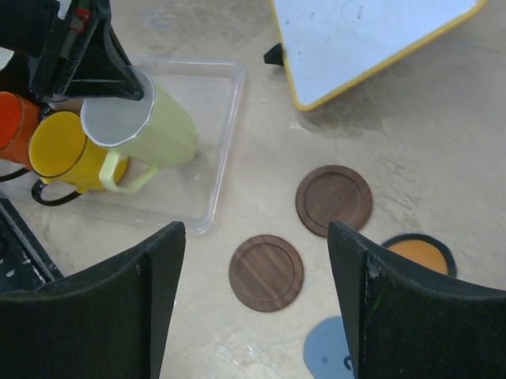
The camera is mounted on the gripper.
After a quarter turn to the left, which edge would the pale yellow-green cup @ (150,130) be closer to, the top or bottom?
bottom
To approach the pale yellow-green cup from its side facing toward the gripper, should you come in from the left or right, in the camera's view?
right
